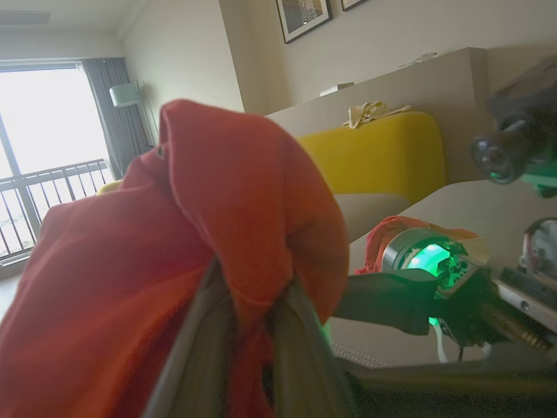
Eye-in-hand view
Is it the spot at x=213, y=47 or the spot at x=338, y=165 that's closer to the camera?
A: the spot at x=213, y=47
B: the spot at x=338, y=165
=> B
If you measured straight from the spot at x=171, y=73 to the spot at x=16, y=110 with a ruler, what would you get?
A: 500 centimeters
B: 928 centimeters
C: 269 centimeters
D: 145 centimeters
=> D
From where this photo was taken, how far away is the spot at x=7, y=43?
A: 112 centimeters
B: 243 centimeters
=> B
I want the one farther from the camera, the spot at x=363, y=205 or the spot at x=171, y=73.
A: the spot at x=363, y=205
B: the spot at x=171, y=73
=> B
